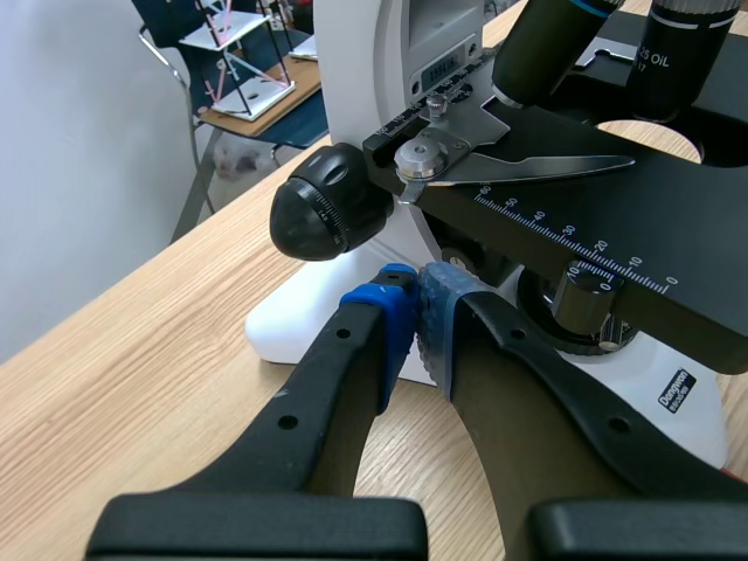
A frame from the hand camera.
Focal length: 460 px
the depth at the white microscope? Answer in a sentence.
The white microscope sits 18.5 cm from the camera.
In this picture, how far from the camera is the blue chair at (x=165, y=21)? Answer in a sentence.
The image puts the blue chair at (x=165, y=21) at a depth of 105.1 cm.
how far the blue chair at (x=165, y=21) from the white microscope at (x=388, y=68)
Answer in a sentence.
The blue chair at (x=165, y=21) and the white microscope at (x=388, y=68) sit about 113.0 cm from each other.
